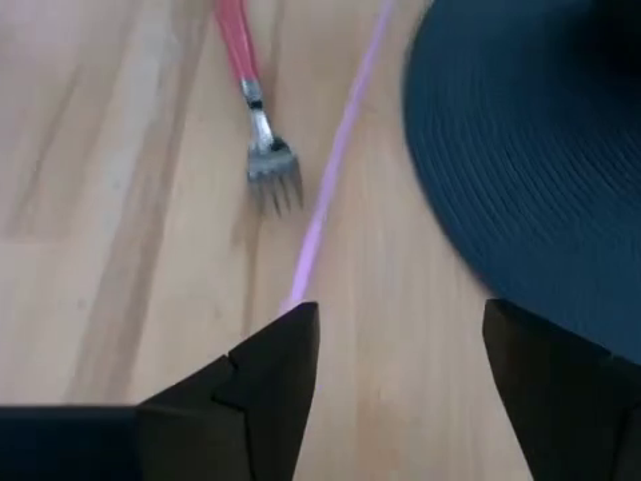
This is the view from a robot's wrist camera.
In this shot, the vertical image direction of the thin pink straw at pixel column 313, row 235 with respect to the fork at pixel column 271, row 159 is down.
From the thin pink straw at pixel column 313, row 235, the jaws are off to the right as seen in the photo.
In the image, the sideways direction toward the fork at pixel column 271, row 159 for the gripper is left.
